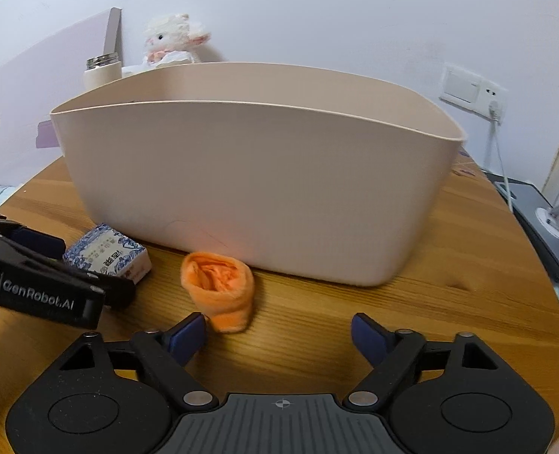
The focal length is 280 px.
- Tell me the distance from the viewpoint to point (448, 89).
a: 0.468 metres b: 0.239 metres c: 0.122 metres d: 0.062 metres
- a
- Estimate the real-world distance between point (417, 85) and point (479, 147).
a: 0.057 metres b: 0.404 metres c: 0.110 metres d: 0.210 metres
- d
- How far is point (349, 82) from where the picture was taken?
a: 0.174 metres b: 0.263 metres
- b
- Estimate depth: point (404, 243).
a: 0.379 metres b: 0.149 metres c: 0.237 metres
- b
- I'm trying to figure out if point (284, 39) or point (110, 74) is closer to the camera. Which?
a: point (110, 74) b: point (284, 39)
- a
- Quick one: depth of point (417, 85)?
a: 0.971 metres b: 0.690 metres c: 1.365 metres d: 0.491 metres
- d
- Next, the distance between point (284, 39) and point (110, 74).
a: 0.122 metres b: 0.208 metres c: 0.072 metres d: 0.354 metres
- d
